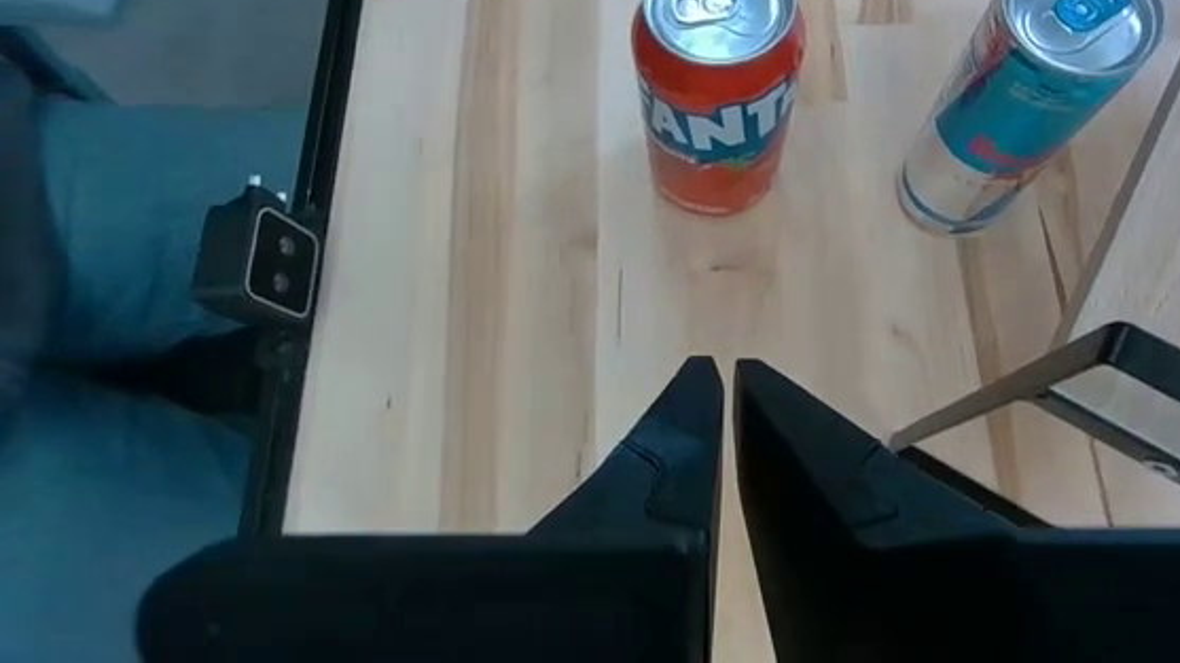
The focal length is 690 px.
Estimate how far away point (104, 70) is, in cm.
145.7
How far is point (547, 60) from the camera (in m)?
0.384
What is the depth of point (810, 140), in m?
0.361
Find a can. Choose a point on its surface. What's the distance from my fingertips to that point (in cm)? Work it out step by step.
Where the fingertips would meet: pixel (740, 393), depth ~ 10.9 cm
Can: pixel (717, 26), depth ~ 24.2 cm
Forward = object depth - fingertip depth = 24.2 - 10.9 = 13.3 cm
Right of the fingertips ~ 0.5 cm
Down from the fingertips ~ -10.6 cm
Straight-line distance = sqrt(forward**2 + right**2 + down**2) = sqrt(13.3**2 + 0.5**2 + (-10.6)**2) = 17.0 cm
